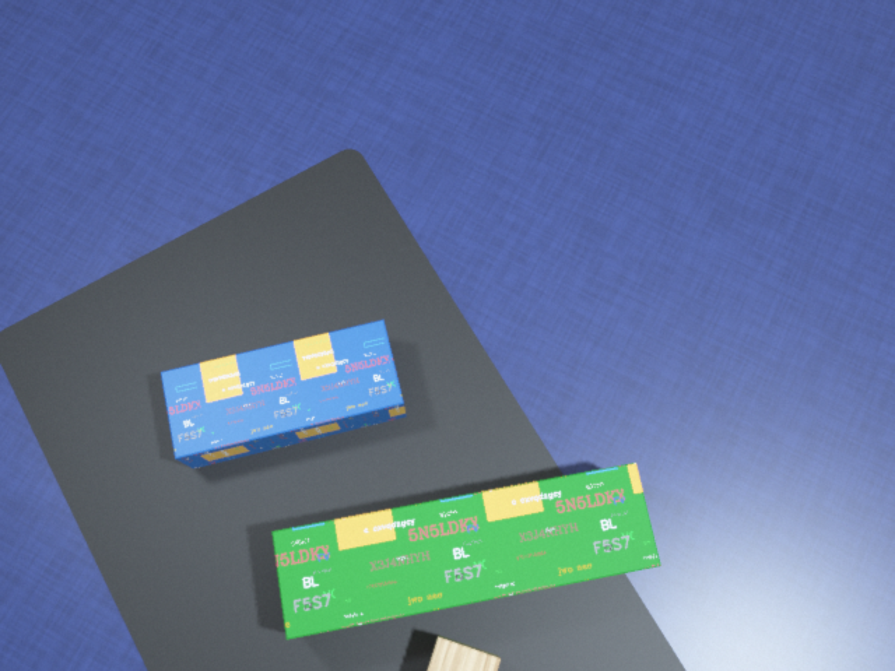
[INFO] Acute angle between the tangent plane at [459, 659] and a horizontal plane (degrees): 0
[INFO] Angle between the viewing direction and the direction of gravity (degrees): 16
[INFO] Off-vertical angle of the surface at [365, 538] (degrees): 90
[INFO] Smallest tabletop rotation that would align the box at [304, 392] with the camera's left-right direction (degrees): 14
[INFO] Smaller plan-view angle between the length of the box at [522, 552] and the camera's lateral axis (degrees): 11
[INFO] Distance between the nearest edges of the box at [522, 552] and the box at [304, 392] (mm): 54
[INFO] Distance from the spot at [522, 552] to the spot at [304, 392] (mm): 153
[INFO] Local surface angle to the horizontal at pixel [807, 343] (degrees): 0
